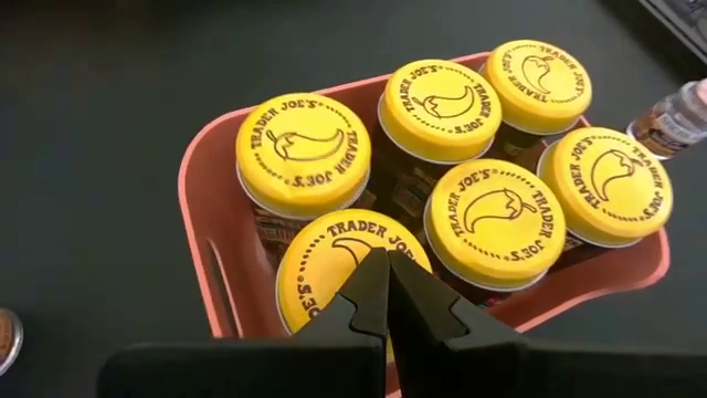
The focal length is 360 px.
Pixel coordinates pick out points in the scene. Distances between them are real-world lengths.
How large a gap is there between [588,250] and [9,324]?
0.894ft

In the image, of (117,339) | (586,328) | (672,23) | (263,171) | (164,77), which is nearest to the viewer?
(263,171)

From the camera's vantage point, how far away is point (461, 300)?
7.1 centimetres

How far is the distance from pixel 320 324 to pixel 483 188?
94 mm

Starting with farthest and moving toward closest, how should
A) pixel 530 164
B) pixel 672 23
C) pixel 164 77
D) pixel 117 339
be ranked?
pixel 672 23 > pixel 164 77 > pixel 117 339 > pixel 530 164

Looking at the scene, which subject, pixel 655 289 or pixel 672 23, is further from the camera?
pixel 672 23

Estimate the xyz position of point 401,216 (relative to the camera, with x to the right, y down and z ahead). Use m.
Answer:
(0.025, 0.008, 0.191)

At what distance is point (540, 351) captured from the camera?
0.034 m

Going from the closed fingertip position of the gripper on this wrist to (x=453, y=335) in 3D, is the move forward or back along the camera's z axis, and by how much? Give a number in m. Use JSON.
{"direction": "back", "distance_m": 0.051}

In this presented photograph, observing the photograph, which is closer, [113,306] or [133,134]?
[113,306]

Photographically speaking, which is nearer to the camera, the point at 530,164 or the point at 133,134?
the point at 530,164

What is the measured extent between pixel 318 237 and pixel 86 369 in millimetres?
163

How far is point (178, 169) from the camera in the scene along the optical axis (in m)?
0.236

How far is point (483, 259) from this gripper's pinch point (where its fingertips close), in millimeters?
34

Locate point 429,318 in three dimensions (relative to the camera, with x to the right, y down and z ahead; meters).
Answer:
(0.014, 0.022, 0.065)

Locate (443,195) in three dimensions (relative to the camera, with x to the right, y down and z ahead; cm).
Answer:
(3.3, -0.2, 13.4)

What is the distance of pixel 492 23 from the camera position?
0.344m

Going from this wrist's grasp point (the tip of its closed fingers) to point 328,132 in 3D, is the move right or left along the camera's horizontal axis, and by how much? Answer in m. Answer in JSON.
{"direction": "left", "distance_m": 0.020}

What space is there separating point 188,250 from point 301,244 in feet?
0.442

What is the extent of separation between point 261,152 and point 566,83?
0.133m

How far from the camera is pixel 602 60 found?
1.122 ft

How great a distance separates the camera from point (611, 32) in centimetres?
36.2

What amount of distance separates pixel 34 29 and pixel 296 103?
0.274 m

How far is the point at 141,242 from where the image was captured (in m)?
0.213

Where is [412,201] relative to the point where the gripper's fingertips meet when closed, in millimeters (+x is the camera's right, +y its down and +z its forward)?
(18, -18, 68)

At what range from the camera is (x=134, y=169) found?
9.15 inches

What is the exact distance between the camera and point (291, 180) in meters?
0.119
